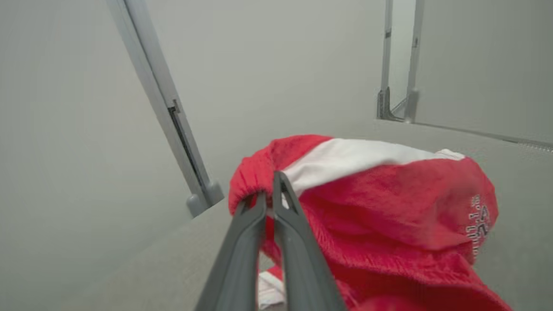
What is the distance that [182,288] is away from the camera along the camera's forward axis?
0.951 feet

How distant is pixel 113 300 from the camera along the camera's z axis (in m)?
0.299

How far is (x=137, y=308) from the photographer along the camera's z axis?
0.917 feet

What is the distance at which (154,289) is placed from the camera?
0.297 meters

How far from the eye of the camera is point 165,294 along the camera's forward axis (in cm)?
28.8

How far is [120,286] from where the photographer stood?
0.317 m
